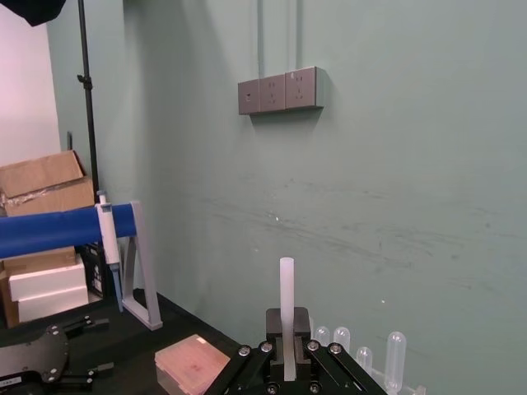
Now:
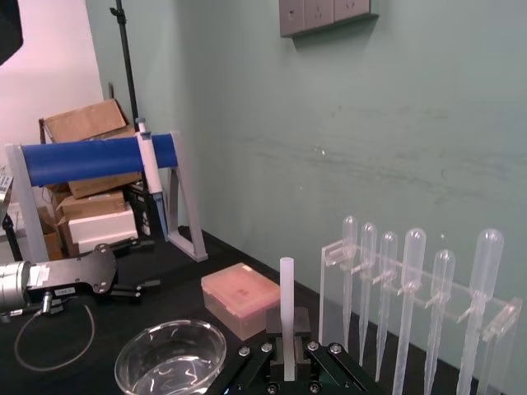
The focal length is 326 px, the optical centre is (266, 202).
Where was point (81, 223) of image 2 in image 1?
[23, 279]
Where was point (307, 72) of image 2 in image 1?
[262, 146]
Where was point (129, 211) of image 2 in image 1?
[80, 265]
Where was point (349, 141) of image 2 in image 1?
[300, 210]
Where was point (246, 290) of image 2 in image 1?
[199, 366]
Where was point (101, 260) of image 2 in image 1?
[53, 344]
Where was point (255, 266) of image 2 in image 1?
[209, 335]
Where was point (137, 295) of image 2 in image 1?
[89, 381]
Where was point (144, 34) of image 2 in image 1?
[109, 92]
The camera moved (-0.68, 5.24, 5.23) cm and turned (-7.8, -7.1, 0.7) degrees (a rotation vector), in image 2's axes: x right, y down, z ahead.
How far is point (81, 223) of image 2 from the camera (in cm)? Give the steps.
Match in image 1: (23, 279)
Lens distortion: small
Without the rotation = (23, 279) rotated by (7.8, 7.1, -0.7) degrees = (86, 232)
Shift in y = 232 − 223 = 9 px, too small to triangulate
Depth ≈ 162.2 cm
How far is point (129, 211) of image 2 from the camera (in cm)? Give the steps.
Match in image 1: (80, 265)
Lens distortion: small
Without the rotation = (80, 265) rotated by (7.8, 7.1, -0.7) degrees = (133, 219)
Shift in y = 219 − 211 = 8 px, too small to triangulate
Depth ≈ 174.8 cm
